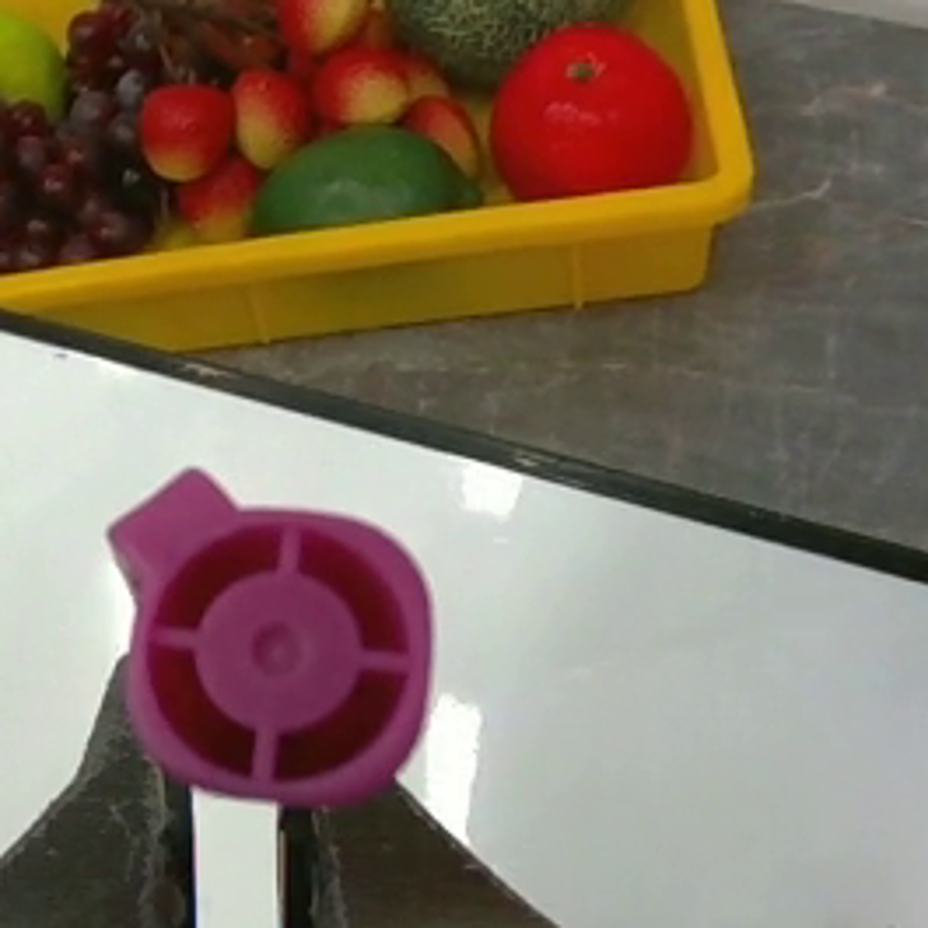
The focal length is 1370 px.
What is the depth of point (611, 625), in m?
0.267
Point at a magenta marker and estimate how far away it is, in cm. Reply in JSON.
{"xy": [281, 639], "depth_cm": 8.1}
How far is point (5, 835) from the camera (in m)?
0.325
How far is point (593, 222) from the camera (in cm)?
48.0
